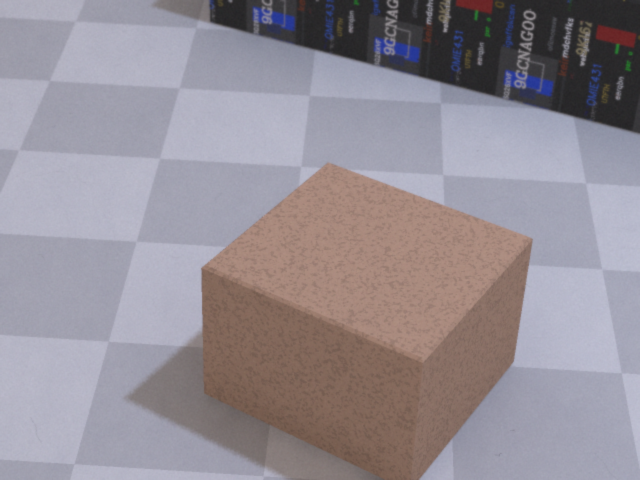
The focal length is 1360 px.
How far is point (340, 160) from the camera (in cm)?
48.2
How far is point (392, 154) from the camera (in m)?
0.486
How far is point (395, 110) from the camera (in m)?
0.511
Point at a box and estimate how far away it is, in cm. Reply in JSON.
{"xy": [363, 320], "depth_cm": 33.8}
